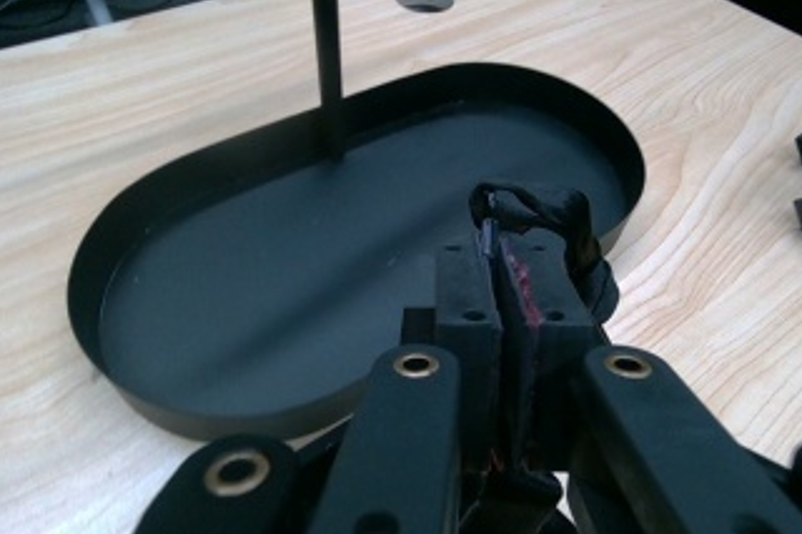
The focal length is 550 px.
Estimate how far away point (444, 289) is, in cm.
8.9
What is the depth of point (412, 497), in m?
0.051
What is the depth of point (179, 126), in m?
0.332
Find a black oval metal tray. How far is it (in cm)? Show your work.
Location: (256, 256)
Endpoints: (101, 367), (610, 113)
Span in the image = sqrt((610 - 101)^2 + (367 - 113)^2) = 569 px
Physical span ≈ 29.8 cm
Depth = focal length * physical span / span in the image = 550 * 29.8 / 569 = 28.8 cm
